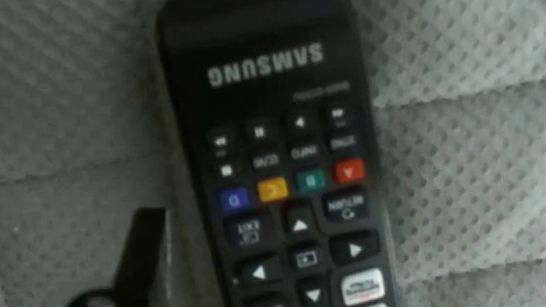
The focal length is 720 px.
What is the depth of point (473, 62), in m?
0.186
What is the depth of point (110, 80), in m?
0.182
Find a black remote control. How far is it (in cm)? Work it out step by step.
Location: (259, 44)
Endpoints: (198, 203), (380, 167)
Size in the image = √((380 − 198)² + (203 − 167)²) = 186 px
Physical size ≈ 4.6 cm
Distance = focal length × physical size / size in the image = 720 × 4.6 / 186 = 17.8 cm
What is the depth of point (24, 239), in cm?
19.4
